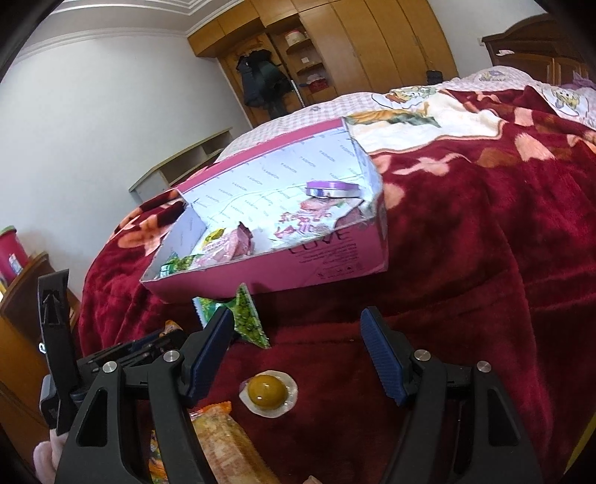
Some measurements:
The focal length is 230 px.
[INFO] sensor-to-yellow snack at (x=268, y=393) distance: 5in.
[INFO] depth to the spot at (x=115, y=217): 48in.
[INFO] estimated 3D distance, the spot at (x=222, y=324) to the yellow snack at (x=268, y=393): 3in.
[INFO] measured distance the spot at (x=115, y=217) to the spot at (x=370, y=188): 66in.
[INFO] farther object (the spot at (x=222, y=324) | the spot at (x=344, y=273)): The spot at (x=344, y=273).
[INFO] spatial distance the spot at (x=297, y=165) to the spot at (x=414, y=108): 24in.
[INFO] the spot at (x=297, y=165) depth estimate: 11in.
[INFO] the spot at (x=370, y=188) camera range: 10in.
